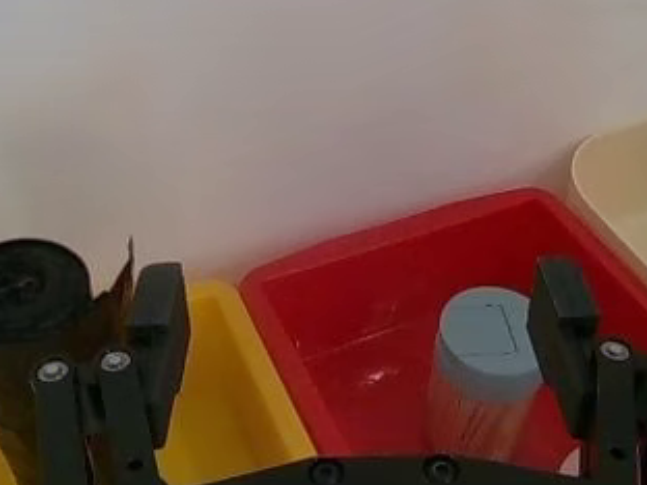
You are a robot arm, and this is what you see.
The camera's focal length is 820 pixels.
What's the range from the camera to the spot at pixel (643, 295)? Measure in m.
about 0.42 meters

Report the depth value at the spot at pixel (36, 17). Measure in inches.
about 12 inches

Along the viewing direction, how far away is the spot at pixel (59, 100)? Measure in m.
about 0.34 meters

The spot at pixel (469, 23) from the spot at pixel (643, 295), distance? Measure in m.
about 0.17 meters

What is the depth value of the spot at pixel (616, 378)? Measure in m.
about 0.14 meters

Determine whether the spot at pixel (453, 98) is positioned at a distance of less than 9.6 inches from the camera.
no

